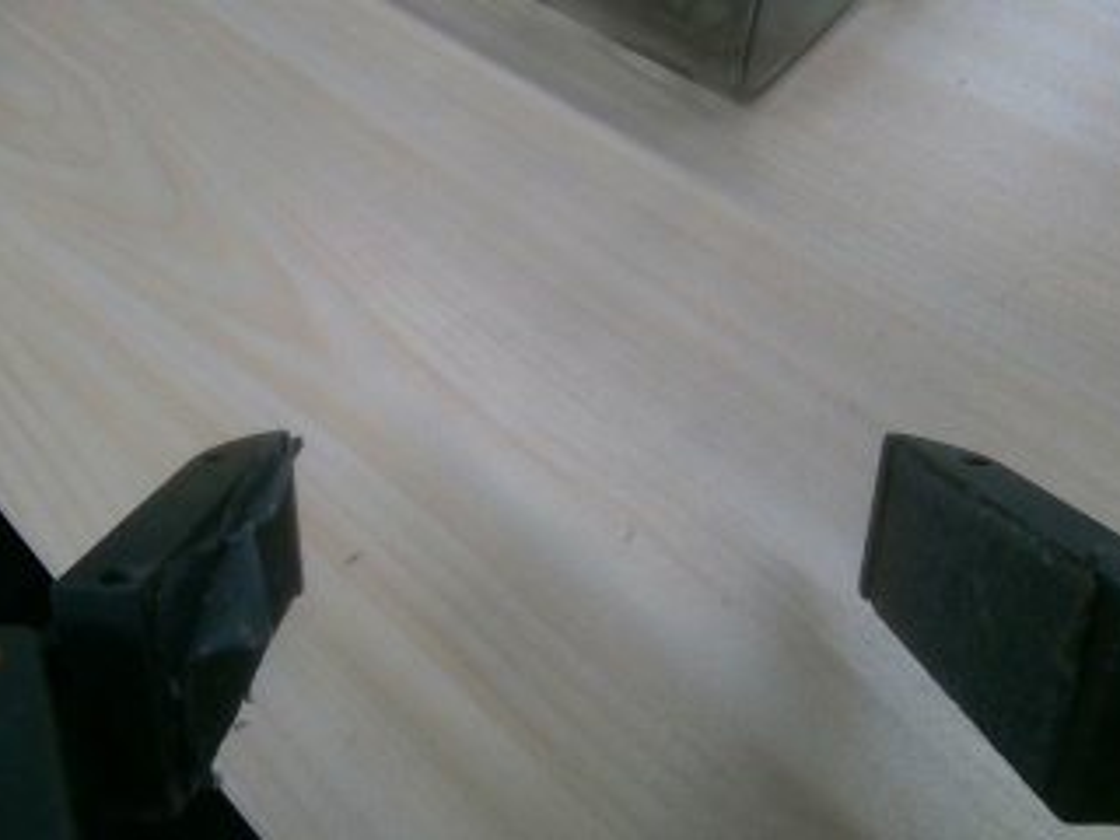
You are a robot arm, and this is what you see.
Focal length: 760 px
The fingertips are 0.018 metres off the tabletop.
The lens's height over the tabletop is 0.123 metres.
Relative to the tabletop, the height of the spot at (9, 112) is 0.000 metres.
